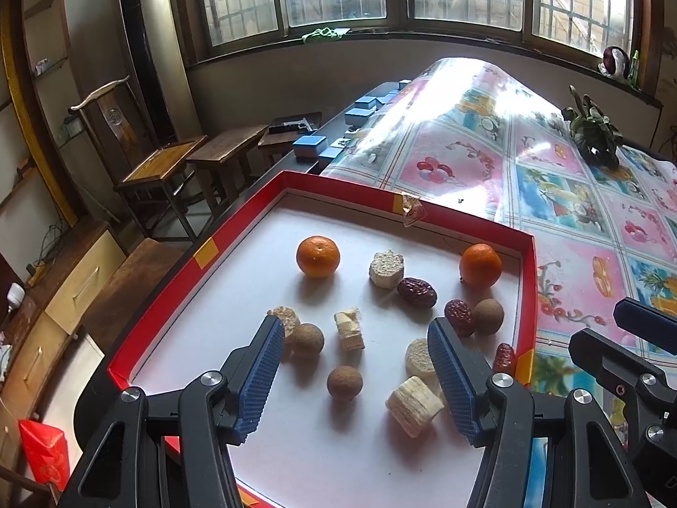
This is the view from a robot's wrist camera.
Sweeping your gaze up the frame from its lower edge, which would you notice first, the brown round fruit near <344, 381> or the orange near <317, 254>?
The brown round fruit

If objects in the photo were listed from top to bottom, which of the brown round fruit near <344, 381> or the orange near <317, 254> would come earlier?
The orange

